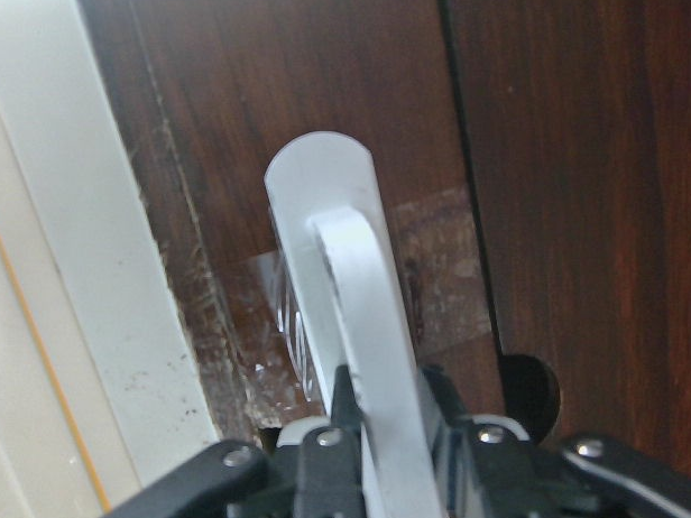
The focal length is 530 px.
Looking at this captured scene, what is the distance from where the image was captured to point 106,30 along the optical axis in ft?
0.473

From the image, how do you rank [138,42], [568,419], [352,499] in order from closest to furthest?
[352,499], [138,42], [568,419]

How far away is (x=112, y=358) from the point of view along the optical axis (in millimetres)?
165

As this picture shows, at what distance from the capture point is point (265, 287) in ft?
0.535

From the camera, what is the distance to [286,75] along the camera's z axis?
150mm

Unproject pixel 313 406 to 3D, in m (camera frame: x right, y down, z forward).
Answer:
(-0.010, 0.048, 0.172)

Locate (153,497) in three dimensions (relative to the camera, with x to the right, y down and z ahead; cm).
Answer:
(-3.3, 4.1, 9.1)

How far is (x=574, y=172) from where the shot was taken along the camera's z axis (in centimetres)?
16.8

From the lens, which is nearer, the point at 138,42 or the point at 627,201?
the point at 138,42

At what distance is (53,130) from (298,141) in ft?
0.226

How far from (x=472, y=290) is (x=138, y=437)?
0.389ft

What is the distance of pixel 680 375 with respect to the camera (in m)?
0.190

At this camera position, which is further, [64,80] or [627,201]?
[627,201]

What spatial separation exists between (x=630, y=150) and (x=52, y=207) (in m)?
0.180

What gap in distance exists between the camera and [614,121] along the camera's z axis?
166 mm

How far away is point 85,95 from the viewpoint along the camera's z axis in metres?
0.148

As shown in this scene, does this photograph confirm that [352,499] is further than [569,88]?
No

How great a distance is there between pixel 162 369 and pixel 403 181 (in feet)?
0.316

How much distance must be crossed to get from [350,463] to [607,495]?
47 millimetres

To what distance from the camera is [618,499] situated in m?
0.093

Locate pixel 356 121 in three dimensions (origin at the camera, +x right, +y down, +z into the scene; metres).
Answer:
(0.003, -0.041, 0.156)

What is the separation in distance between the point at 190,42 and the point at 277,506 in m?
0.120

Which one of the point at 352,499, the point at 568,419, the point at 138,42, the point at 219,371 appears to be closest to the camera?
the point at 352,499
